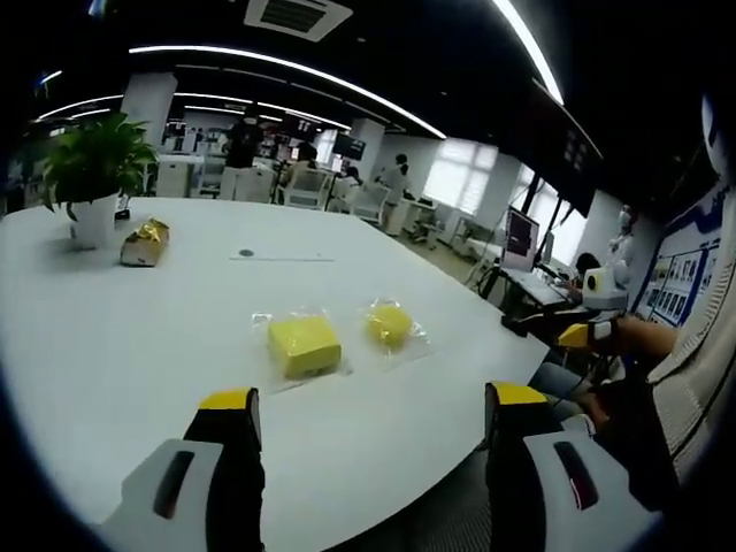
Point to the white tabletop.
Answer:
[138, 334]

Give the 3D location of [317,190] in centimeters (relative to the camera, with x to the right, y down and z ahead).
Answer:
(-69.9, -109.6, 292.9)

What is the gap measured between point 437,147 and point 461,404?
6.37 meters

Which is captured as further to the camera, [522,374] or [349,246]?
[349,246]

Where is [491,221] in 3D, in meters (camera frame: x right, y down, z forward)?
(2.512, -1.153, 4.616)

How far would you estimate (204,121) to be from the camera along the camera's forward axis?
381.4cm

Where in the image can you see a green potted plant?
(92,173)

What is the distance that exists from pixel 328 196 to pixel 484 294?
133.09 inches

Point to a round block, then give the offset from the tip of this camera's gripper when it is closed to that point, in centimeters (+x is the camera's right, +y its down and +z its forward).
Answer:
[390, 326], offset (3.3, 3.6, 29.1)

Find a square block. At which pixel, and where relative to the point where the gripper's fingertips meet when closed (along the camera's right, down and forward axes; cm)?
(304, 345), offset (-8.7, 4.1, 17.7)

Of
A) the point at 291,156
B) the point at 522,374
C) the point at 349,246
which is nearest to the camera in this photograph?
the point at 522,374

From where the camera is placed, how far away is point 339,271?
2.086 ft

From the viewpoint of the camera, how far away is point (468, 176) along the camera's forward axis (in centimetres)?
493.1

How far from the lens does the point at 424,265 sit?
3.073 ft

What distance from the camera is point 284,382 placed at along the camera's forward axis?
0.917 feet

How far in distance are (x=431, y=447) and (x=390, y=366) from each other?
6.07 inches

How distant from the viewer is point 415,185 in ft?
19.43

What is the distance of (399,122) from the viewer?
5.63 meters

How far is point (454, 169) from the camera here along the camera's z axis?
5.17 meters

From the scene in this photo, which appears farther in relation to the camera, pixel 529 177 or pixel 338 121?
pixel 338 121

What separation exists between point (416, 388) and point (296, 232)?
663mm
